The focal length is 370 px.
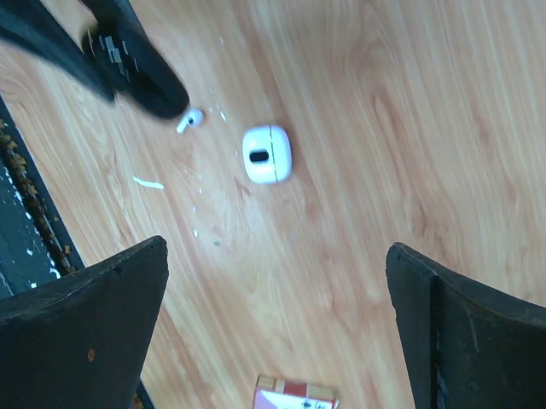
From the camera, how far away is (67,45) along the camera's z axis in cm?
15.3

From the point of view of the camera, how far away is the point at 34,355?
0.074 m

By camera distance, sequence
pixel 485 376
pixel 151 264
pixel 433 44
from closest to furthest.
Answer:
1. pixel 485 376
2. pixel 151 264
3. pixel 433 44

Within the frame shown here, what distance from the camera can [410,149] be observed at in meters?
0.349

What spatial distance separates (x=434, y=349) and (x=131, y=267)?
92 mm

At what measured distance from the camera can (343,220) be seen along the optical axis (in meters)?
0.372

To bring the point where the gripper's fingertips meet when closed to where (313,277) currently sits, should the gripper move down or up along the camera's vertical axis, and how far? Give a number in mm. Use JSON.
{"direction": "down", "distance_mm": 61}

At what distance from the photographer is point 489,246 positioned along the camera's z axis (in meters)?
0.359

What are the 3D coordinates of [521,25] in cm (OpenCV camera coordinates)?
(22.3, -16.0, 31.3)

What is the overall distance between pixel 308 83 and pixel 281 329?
0.864 ft

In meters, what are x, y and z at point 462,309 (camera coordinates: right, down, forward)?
(0.042, 0.023, 0.079)

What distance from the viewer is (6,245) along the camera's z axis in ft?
1.396

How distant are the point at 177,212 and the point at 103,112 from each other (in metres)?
0.126

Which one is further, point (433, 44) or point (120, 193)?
point (120, 193)

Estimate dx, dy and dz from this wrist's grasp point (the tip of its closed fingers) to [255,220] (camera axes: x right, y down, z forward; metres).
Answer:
(-0.019, -0.001, 0.234)

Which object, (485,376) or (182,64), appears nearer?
(485,376)

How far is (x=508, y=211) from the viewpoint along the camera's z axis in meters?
0.350

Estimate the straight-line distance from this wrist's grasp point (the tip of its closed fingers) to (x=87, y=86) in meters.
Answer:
0.115

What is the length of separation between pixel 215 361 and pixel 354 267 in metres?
0.197

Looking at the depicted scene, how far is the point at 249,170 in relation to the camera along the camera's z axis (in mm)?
352

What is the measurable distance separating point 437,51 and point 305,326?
309 millimetres

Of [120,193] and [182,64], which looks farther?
[120,193]

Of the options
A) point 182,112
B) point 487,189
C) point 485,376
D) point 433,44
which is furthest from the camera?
point 487,189

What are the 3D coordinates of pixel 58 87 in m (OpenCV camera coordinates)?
(-0.218, -0.119, 0.379)

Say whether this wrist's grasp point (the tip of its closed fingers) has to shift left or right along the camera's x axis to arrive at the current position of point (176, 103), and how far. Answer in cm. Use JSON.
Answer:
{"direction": "left", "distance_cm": 4.6}

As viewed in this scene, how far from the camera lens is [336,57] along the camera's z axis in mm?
339

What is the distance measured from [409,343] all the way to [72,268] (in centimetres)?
42.0
